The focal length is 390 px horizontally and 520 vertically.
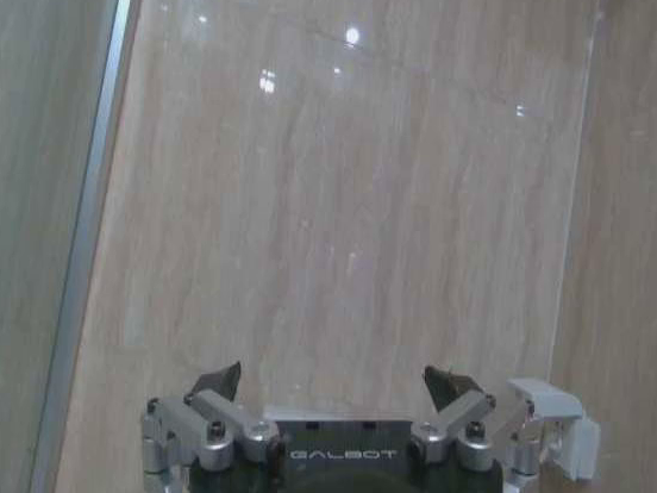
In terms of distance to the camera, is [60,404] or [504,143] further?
[504,143]

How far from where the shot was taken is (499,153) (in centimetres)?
93.2

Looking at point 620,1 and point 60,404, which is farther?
point 620,1

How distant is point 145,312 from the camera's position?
76.0 cm

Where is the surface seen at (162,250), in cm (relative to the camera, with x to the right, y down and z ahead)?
(-34.0, 0.7, 77.4)

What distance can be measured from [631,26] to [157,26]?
1051 mm

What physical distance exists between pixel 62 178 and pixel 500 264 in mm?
935

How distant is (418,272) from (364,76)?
353mm

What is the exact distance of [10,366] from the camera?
646 mm

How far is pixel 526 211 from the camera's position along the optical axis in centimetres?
93.7

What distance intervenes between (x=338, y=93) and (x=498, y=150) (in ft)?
1.305

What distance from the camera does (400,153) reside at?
34.80 inches

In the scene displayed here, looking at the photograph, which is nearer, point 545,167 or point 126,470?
point 126,470

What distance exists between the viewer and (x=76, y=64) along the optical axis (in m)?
0.713

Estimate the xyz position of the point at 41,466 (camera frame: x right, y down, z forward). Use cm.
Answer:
(-53.3, 30.5, 68.6)

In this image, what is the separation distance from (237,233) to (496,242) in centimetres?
60.1

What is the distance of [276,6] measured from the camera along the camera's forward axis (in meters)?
0.846

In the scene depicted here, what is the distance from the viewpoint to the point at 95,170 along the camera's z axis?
2.427ft

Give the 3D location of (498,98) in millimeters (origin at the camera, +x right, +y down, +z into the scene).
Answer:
(405, -266, 937)

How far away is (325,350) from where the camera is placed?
831 millimetres

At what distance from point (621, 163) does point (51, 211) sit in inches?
45.94
